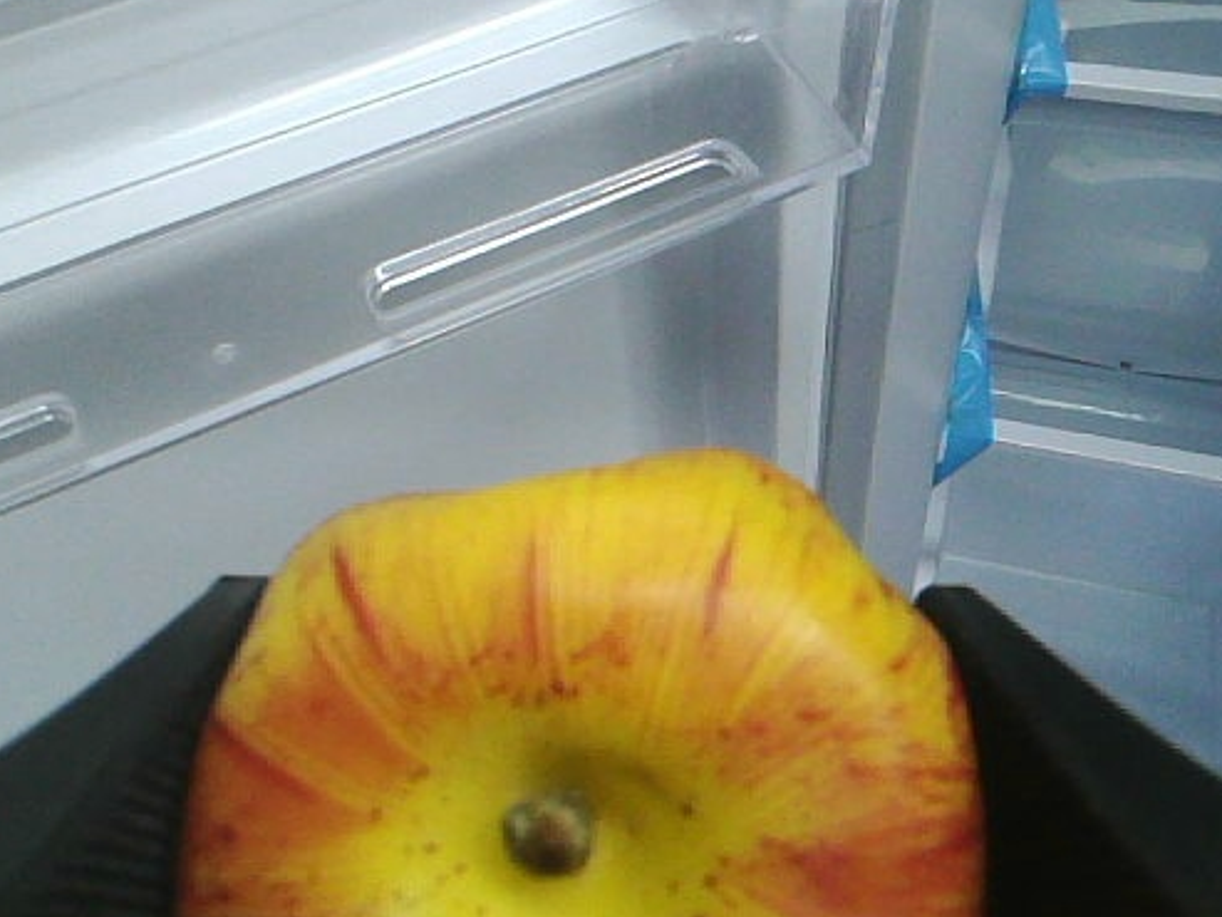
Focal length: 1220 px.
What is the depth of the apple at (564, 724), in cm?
9.9
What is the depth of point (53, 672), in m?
0.36
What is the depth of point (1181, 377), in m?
1.13
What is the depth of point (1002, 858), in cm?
9.4
